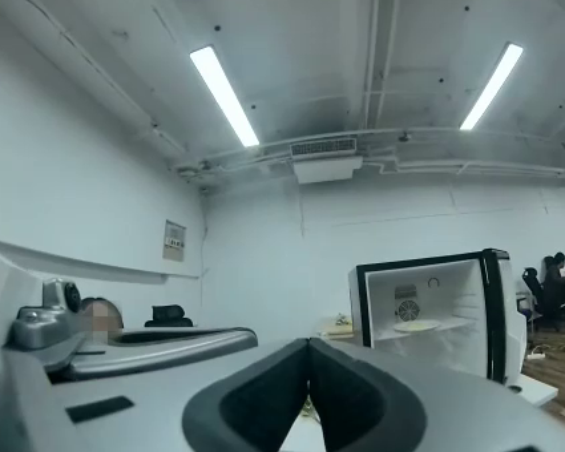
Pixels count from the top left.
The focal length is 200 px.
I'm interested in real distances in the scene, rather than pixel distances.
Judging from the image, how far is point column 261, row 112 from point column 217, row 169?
Roughly 97.9 centimeters.
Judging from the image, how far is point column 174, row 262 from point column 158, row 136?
Roughly 163.7 centimeters.
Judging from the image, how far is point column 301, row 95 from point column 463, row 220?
Roughly 294.4 centimeters.
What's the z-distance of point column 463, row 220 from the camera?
Roughly 236.5 centimeters.
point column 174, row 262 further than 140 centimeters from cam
Yes.
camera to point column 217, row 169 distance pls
Roughly 279.3 centimeters.
